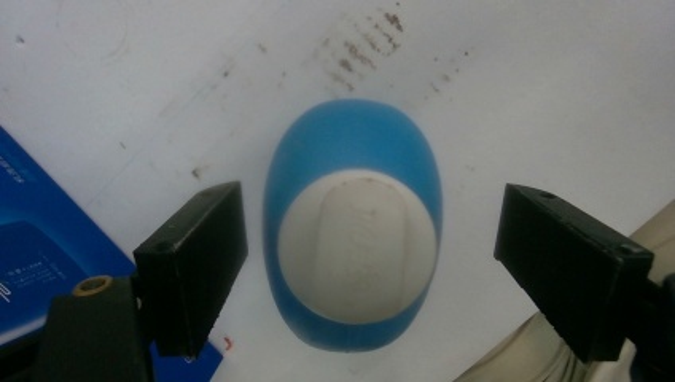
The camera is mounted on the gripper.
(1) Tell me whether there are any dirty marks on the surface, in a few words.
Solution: Yes, there are some.
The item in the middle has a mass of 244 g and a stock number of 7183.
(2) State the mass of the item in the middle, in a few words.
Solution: 244 g
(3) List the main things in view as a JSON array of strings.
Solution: ["blue and white oval object", "blue printed item", "black gripper jaws", "beige fabric", "white surface"]
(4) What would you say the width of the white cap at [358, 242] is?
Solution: roughly 31mm
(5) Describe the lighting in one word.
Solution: Dim
